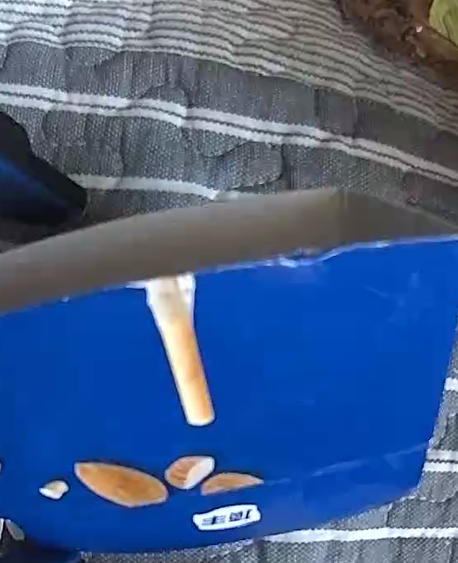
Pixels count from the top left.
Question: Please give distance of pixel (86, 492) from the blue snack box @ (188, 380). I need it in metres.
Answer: 0.033 metres

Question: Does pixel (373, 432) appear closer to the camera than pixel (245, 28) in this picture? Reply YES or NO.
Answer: YES

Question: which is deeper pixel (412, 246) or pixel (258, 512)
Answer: pixel (258, 512)

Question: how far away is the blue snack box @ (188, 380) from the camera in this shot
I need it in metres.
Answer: 0.077 metres

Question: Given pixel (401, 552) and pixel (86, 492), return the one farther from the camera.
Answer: pixel (401, 552)

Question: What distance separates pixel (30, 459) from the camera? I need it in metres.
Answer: 0.081 metres

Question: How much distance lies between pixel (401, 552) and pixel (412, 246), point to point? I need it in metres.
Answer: 0.095 metres

